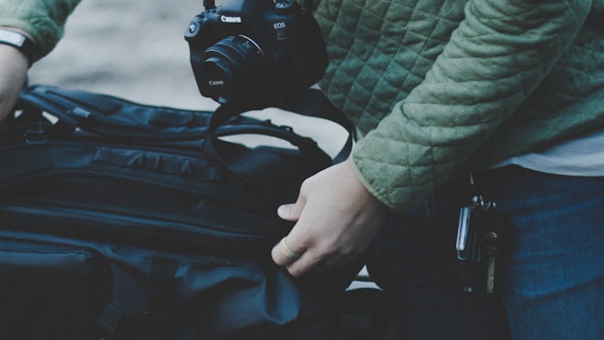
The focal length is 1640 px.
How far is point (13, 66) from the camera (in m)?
1.79
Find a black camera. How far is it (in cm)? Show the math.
Pixel: (255, 49)
Endpoints: (192, 56), (322, 40)
Size in the image = sqrt((322 - 192)^2 + (56 - 40)^2) = 131 px
Actual size: about 12.8 cm
Distance from the camera = focal length * actual size / size in the image = 1640 * 12.8 / 131 = 160.2 cm
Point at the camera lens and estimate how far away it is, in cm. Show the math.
Pixel: (229, 67)
Endpoints: (208, 96), (249, 38)
Size in the image = sqrt((249 - 208)^2 + (96 - 38)^2) = 71 px
Actual size: about 6.9 cm
Distance from the camera = focal length * actual size / size in the image = 1640 * 6.9 / 71 = 159.4 cm
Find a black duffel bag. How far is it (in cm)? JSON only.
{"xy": [115, 235], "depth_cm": 169.6}
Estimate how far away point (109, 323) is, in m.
1.68
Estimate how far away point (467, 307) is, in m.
1.71
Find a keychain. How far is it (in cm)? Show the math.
Pixel: (479, 243)
Endpoints: (470, 175), (479, 290)
Size in the image = sqrt((479 - 470)^2 + (290 - 175)^2) = 115 px
Actual size: about 11.2 cm
Distance from the camera = focal length * actual size / size in the image = 1640 * 11.2 / 115 = 159.7 cm
